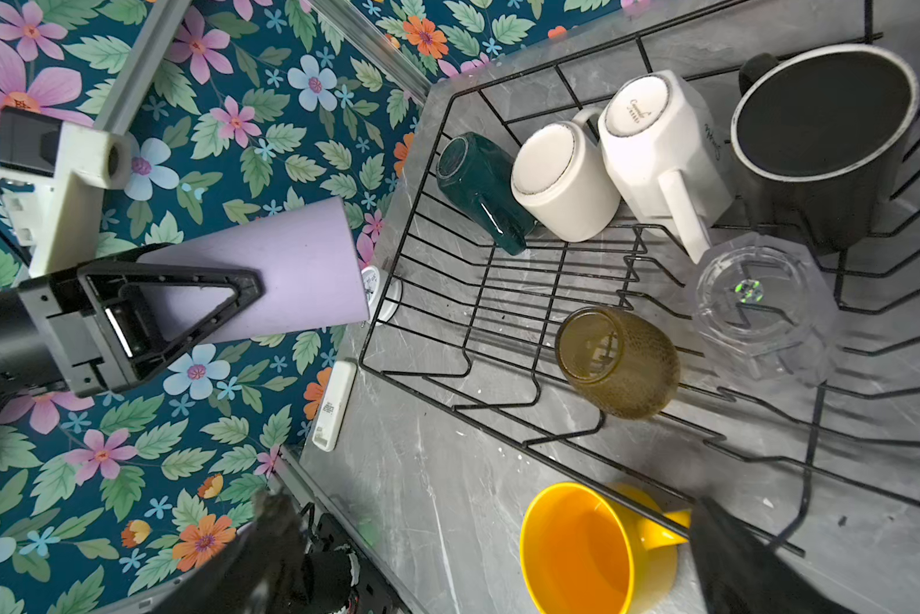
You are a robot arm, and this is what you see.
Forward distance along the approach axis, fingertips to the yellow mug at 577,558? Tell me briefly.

Looks like 12.6 centimetres.

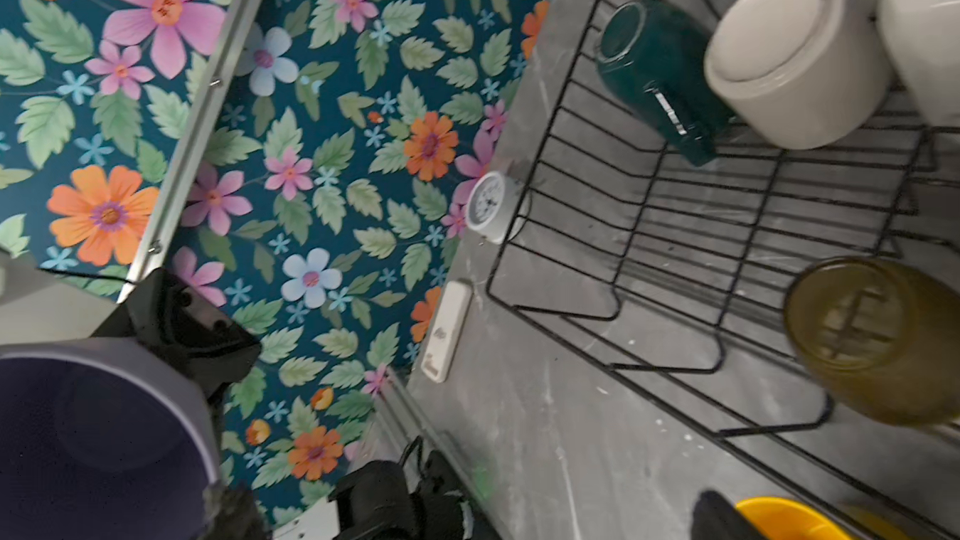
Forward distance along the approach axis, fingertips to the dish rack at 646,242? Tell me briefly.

Looks like 35.1 centimetres.

